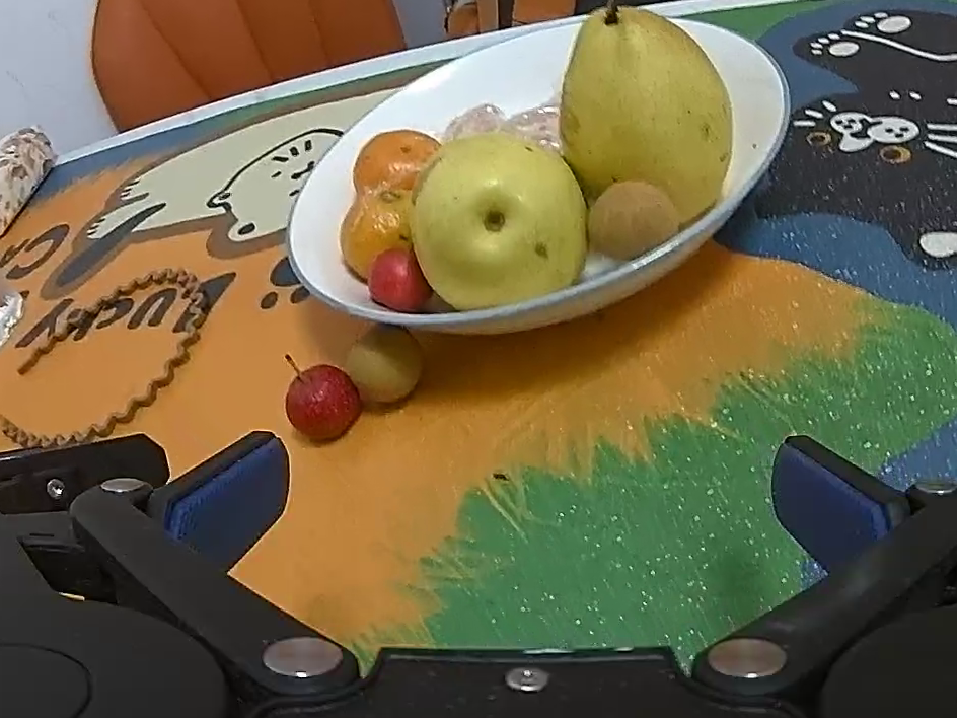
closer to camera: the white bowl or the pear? The pear is in front.
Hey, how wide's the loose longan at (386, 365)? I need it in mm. Roughly 26 mm.
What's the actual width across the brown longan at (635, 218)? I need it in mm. I'd put it at 28 mm.
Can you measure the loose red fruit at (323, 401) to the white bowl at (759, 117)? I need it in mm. Somewhere around 187 mm.
